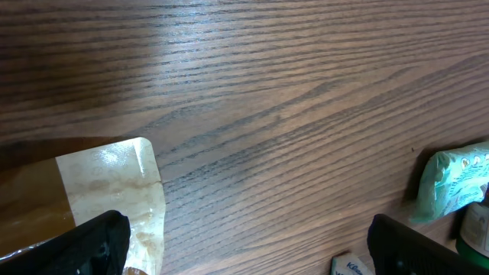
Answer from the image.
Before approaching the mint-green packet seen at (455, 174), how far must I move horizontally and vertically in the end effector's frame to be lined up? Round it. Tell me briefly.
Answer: Move 8in right and 2in down.
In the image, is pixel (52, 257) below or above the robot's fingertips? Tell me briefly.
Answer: In the image, pixel (52, 257) is below the robot's fingertips.
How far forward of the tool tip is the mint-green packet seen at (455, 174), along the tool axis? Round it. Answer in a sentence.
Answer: In the gripper's forward direction, the gap from the tips to the mint-green packet seen at (455, 174) measures 5in.
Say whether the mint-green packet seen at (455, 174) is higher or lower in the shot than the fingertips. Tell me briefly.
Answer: The mint-green packet seen at (455, 174) is higher in the shot.
